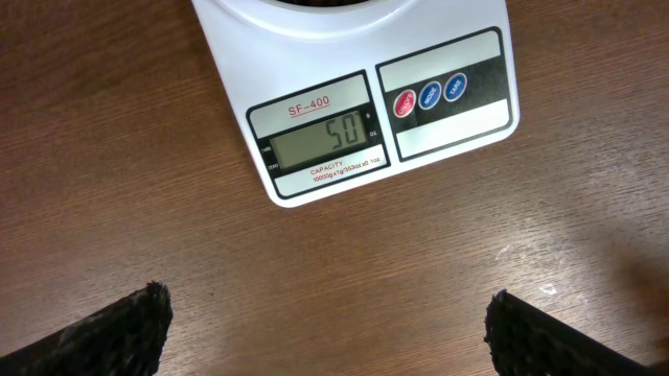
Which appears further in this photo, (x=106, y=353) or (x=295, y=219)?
(x=295, y=219)

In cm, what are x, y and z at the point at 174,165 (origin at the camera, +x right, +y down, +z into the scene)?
(-9.9, -1.4, 20.9)

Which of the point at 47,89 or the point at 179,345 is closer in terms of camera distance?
the point at 47,89

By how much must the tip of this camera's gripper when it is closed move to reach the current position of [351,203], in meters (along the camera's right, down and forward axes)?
(0.011, -0.024, 0.122)

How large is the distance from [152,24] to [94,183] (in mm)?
103

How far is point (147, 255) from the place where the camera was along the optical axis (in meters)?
0.22

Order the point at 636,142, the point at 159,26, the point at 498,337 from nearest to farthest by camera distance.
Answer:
the point at 498,337 → the point at 159,26 → the point at 636,142

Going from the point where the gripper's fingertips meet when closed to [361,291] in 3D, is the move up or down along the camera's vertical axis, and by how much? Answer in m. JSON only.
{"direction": "down", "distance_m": 0.037}

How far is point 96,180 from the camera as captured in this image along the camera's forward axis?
20.9cm

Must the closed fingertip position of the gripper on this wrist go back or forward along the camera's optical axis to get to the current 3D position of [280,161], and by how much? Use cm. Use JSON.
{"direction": "forward", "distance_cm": 9.7}

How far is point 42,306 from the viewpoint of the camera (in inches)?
8.91

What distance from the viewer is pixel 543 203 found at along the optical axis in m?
0.22

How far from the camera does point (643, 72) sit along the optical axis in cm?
20.5

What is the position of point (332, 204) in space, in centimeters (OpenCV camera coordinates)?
(-0.1, 1.0, 21.7)

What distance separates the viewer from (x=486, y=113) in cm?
19.0

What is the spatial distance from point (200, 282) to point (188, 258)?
18 mm

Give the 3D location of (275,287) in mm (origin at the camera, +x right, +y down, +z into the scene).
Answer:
(-40, 67, 228)

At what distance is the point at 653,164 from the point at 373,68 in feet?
0.64

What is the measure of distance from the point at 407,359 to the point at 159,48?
260 mm

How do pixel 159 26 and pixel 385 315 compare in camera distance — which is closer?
pixel 159 26

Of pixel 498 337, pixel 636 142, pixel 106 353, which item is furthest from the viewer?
pixel 636 142

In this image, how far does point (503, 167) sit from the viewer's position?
8.47 inches

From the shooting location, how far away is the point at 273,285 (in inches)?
8.97

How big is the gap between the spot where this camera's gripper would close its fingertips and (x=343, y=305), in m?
0.14

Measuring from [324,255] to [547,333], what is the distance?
16.1 centimetres

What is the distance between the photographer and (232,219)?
21.7 cm

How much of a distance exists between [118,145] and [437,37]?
0.20 m
